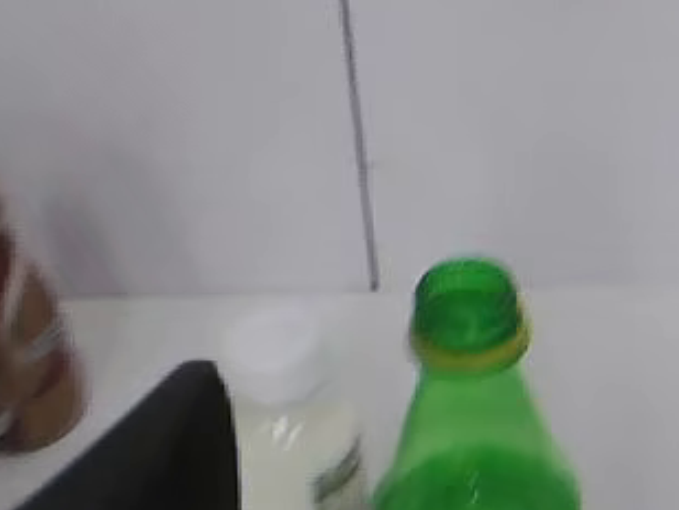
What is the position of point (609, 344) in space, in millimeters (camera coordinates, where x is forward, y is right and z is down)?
(571, 145, 49)

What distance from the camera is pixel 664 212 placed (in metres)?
0.586

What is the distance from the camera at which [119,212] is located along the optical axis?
2.103ft

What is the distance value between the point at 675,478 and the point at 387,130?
236mm

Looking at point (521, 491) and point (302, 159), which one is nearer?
point (521, 491)

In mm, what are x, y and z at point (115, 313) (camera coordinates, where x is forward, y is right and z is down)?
(660, -130, 34)

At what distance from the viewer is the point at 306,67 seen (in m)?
0.570

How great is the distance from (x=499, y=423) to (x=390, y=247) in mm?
349

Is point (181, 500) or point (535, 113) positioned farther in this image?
point (535, 113)

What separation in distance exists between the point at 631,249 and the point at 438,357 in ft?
1.176

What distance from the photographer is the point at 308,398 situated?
0.401 m

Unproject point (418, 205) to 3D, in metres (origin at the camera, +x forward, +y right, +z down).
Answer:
(0.610, 0.045, -0.028)

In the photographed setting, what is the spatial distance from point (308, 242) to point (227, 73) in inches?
4.42

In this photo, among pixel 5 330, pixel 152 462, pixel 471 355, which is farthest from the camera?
pixel 5 330

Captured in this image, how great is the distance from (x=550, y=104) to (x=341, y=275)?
166 millimetres

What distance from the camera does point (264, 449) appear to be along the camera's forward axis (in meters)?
0.402

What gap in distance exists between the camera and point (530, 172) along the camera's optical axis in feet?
1.923

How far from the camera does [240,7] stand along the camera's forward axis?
0.556m

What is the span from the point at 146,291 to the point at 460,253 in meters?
0.192

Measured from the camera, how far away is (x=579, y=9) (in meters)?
0.528

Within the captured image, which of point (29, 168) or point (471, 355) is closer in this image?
point (471, 355)

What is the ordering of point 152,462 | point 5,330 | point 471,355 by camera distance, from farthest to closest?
point 5,330
point 471,355
point 152,462

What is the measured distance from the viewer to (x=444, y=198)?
1.983 feet
